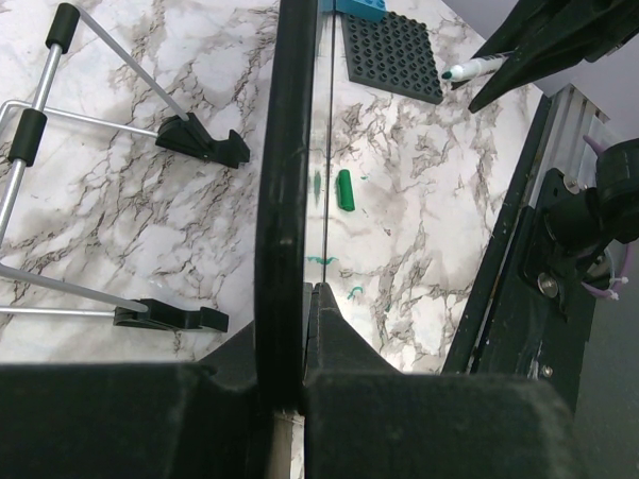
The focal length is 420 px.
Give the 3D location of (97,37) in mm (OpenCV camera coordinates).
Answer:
(-192, -174, 357)

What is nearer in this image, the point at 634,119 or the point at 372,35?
the point at 372,35

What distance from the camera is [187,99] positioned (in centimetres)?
37.1

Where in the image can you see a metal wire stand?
(15, 193)

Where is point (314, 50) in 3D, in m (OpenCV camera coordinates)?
(-0.001, -0.036, 0.079)

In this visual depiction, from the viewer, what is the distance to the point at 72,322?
271 millimetres

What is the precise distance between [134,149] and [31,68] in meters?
0.099

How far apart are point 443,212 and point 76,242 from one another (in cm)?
34.8

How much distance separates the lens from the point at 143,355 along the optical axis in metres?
0.281

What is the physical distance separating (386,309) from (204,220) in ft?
0.580

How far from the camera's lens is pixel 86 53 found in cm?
34.7

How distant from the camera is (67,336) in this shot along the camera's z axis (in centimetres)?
26.7

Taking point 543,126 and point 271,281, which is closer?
point 271,281

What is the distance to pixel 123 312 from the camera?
270 mm

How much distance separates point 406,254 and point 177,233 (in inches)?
8.49

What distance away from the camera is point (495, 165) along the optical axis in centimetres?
52.4

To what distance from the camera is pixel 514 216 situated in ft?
1.650
